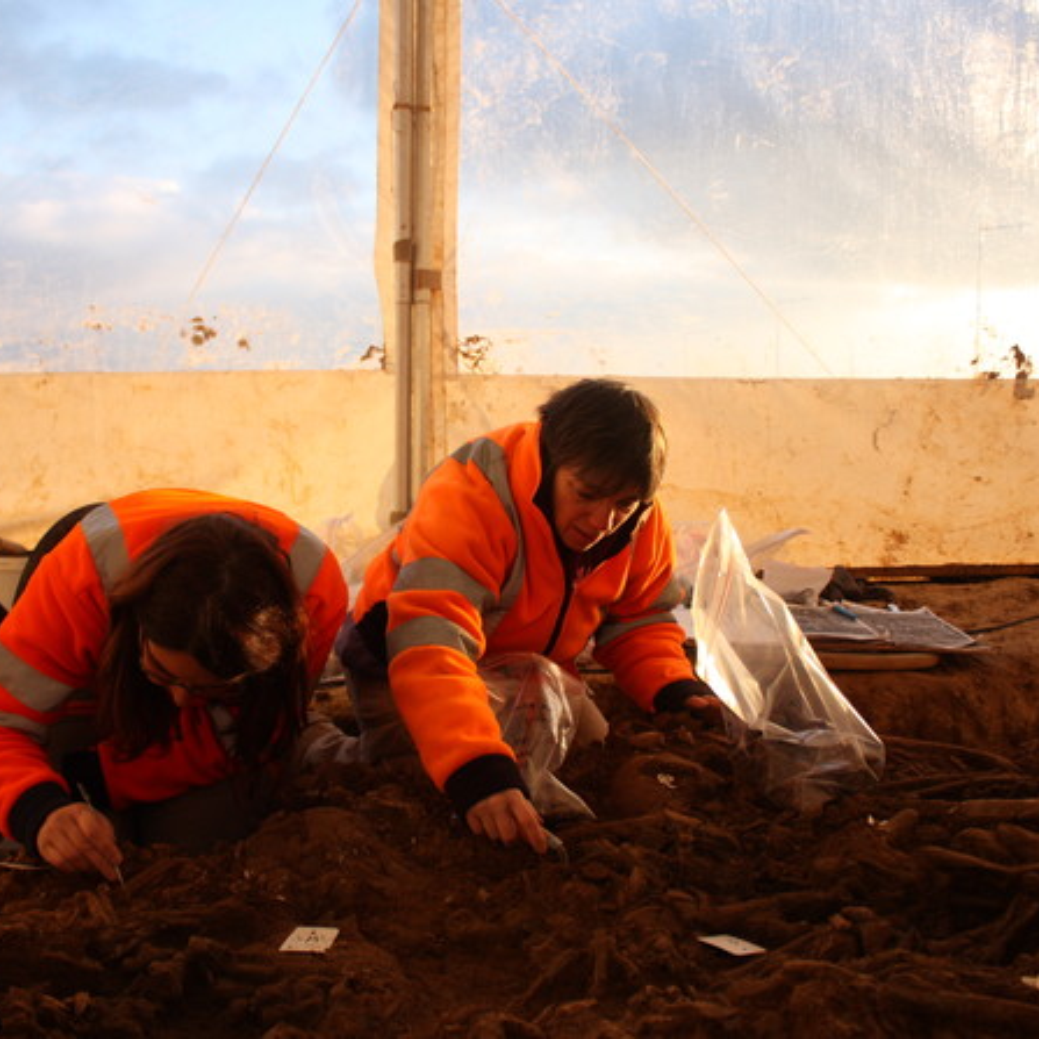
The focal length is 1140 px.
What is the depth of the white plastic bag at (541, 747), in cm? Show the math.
Opposite edges: (522, 655), (592, 818)
Actual size ≈ 36.9 cm
Apparent size = sqrt((592 - 522)^2 + (818 - 655)^2) = 177 px
Distance from the camera = focal length * actual size / apparent size = 1140 * 36.9 / 177 = 237.7 cm
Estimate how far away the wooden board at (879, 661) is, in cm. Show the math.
Opposite edges: (819, 659), (941, 659)
Actual size ≈ 36.5 cm
Apparent size = 941 - 819 = 122 px
Distance from the camera = focal length * actual size / apparent size = 1140 * 36.5 / 122 = 341.1 cm
